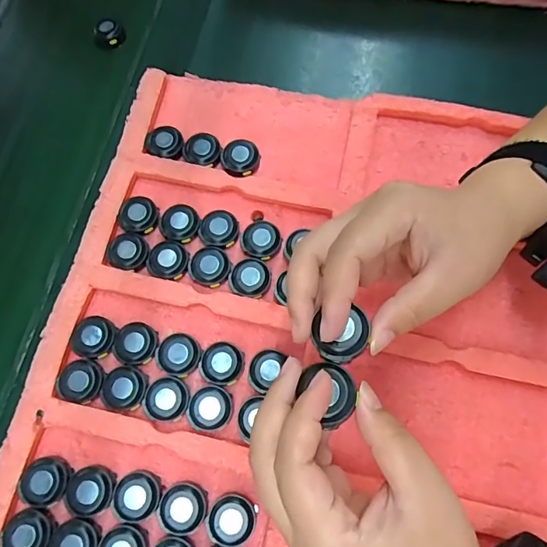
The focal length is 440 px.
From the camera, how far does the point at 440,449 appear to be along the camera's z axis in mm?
296

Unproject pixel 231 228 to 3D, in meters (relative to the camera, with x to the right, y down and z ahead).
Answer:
(-0.032, -0.034, 0.336)

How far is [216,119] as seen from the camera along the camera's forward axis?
0.38 m

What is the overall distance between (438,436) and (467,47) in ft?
1.21

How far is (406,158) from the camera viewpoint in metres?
0.36

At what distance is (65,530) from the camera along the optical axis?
0.915 ft

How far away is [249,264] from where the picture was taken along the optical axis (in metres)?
0.33

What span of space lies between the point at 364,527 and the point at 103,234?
264mm

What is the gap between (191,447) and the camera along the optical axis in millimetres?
290

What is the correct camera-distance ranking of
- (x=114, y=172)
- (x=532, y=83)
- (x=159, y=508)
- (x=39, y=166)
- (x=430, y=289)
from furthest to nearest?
(x=39, y=166), (x=532, y=83), (x=114, y=172), (x=159, y=508), (x=430, y=289)

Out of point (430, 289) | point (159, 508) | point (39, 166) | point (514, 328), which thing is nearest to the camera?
point (430, 289)

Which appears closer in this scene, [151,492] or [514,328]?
[151,492]

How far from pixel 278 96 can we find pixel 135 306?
8.46 inches

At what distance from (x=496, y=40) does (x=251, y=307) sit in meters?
0.36

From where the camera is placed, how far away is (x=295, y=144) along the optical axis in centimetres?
37.0

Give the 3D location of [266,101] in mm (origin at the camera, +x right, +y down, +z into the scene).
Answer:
(-6, -148, 382)

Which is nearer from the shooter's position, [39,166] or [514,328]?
[514,328]

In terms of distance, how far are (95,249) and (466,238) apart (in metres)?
0.26

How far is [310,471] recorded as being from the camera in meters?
0.18

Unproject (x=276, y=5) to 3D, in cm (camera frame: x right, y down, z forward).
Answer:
(0.3, -26.9, 44.4)

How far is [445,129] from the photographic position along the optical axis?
0.37 m

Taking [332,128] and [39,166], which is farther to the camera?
[39,166]

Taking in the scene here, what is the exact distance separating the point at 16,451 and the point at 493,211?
0.33m
